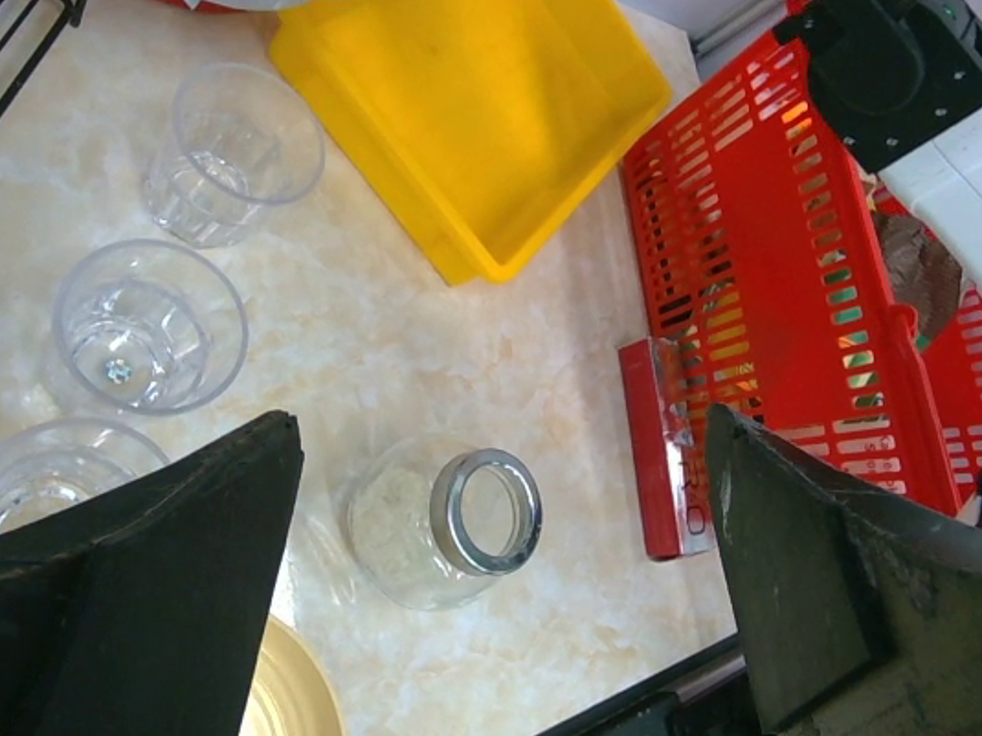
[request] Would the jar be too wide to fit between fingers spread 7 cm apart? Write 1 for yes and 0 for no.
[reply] 1
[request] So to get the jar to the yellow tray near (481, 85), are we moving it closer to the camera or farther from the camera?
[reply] farther
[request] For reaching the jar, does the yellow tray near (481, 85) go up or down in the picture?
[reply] down
